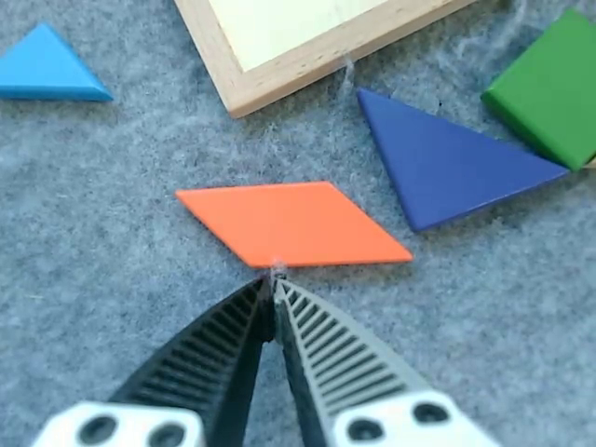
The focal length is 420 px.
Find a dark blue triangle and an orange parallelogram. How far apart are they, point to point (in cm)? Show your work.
Dark blue triangle: at (447, 158), depth ~ 12.3 cm
Orange parallelogram: at (293, 224), depth ~ 12.6 cm
Offset across the image ~ 4.9 cm
Depth offset = 12.6 - 12.3 = 0.3 cm
Distance = sqrt(offset across the image**2 + depth offset**2) = sqrt(4.9**2 + 0.3**2) = 4.9 cm
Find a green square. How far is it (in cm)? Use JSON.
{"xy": [549, 88], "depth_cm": 12.1}
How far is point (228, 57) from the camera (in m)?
0.131
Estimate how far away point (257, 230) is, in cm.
12.7
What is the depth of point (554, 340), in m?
0.125
